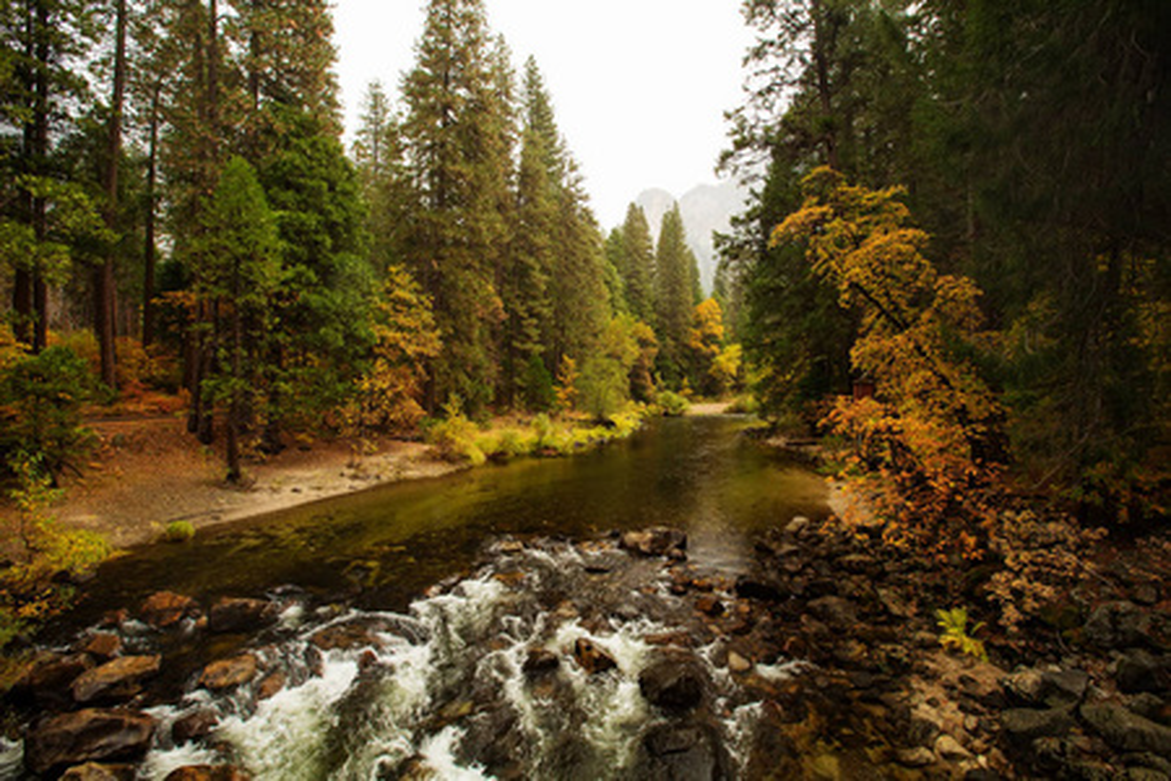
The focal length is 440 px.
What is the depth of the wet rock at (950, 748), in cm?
404.7
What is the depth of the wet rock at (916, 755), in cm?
404.3
